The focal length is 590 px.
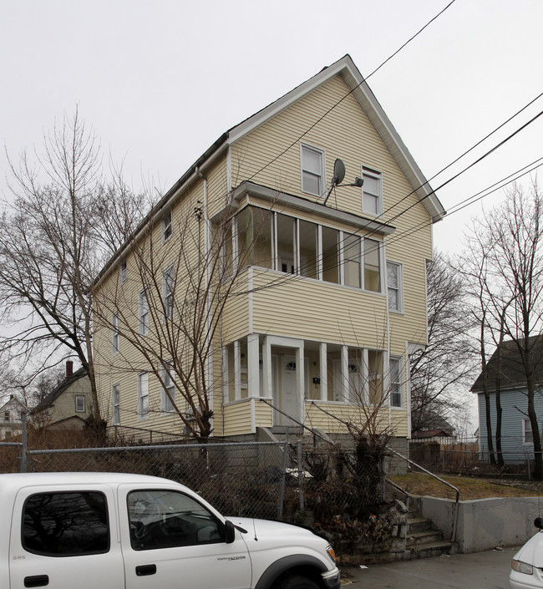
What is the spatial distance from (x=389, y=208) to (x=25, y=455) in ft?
47.0

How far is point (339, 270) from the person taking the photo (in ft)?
56.5

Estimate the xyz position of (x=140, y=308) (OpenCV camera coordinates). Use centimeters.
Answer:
(-446, 48, 2019)

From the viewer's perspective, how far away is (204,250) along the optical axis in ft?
51.1

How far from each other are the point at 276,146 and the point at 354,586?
1219cm

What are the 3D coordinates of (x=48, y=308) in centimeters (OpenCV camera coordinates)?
(-780, 50, 2067)

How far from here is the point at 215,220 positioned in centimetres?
1595

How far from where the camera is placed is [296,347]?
15.6m

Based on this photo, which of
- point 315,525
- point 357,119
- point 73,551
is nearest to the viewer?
point 73,551

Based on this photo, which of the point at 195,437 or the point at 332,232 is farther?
the point at 332,232

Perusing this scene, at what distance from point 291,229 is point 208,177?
2.77 m

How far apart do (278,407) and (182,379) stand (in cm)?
626

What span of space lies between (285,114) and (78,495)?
48.2 ft

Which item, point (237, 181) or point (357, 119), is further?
point (357, 119)

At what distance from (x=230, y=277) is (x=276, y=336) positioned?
6.50ft

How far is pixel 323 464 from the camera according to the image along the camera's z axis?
30.8 ft

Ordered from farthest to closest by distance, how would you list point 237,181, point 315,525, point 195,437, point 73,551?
point 237,181, point 195,437, point 315,525, point 73,551

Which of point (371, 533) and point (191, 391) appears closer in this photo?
point (371, 533)

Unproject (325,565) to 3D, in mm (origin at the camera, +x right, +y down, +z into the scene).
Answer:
(512, 2572, 5629)

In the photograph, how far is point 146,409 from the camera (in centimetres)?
2019

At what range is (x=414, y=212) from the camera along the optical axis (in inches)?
794

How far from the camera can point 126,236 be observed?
1258 cm

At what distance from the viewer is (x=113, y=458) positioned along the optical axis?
409 inches
